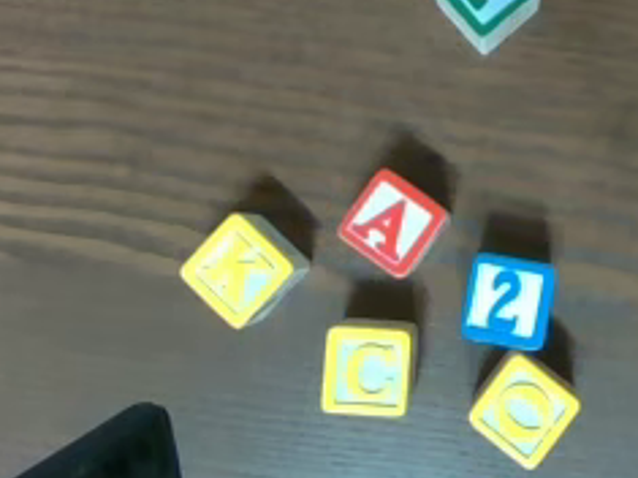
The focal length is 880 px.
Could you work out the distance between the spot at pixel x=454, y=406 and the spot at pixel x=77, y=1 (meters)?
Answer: Approx. 0.221 meters.
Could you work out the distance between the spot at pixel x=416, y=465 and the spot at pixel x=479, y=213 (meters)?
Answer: Approx. 0.099 meters.
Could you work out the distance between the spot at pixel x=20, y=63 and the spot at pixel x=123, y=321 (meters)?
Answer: Approx. 0.112 meters.
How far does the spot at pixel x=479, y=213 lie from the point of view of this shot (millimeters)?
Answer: Approx. 341 millimeters.
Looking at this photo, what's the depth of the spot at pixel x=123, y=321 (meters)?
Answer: Approx. 0.369 meters.
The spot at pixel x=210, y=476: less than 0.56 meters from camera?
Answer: Yes.
